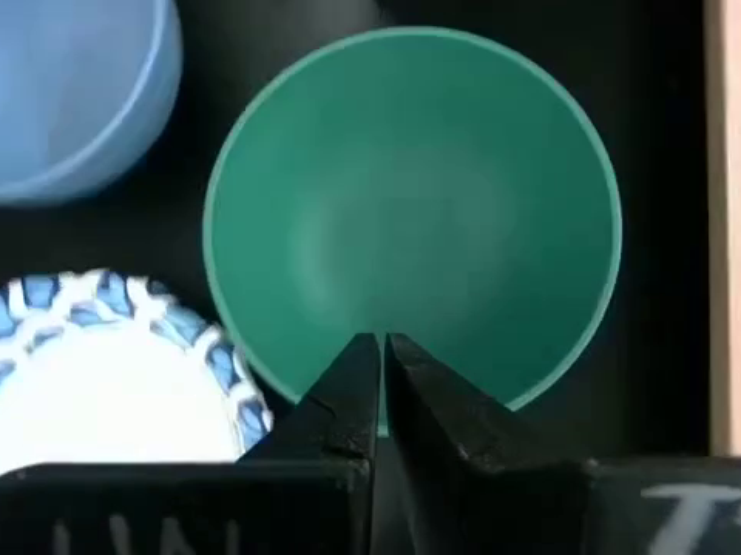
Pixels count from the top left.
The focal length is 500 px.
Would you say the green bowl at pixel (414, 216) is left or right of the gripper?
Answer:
right
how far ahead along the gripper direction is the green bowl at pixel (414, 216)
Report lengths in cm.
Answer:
14.3
